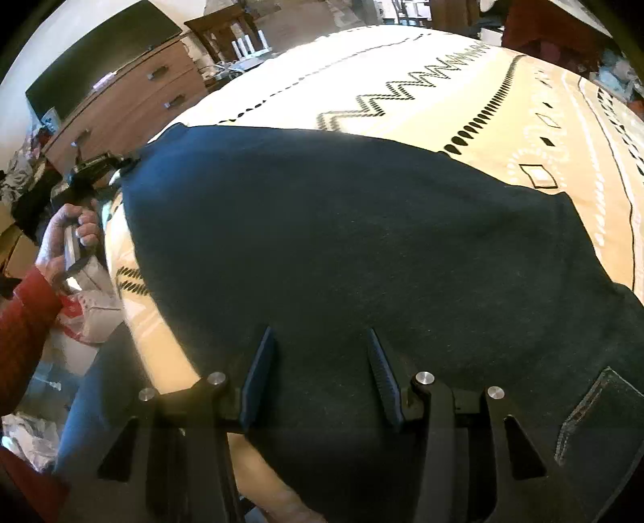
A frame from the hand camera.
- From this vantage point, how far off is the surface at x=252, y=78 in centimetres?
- Approximately 41.9 centimetres.
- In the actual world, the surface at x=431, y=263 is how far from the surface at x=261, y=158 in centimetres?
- Approximately 17.9 centimetres.
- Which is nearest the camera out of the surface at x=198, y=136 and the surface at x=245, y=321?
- The surface at x=245, y=321.
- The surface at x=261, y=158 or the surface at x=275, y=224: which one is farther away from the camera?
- The surface at x=261, y=158.
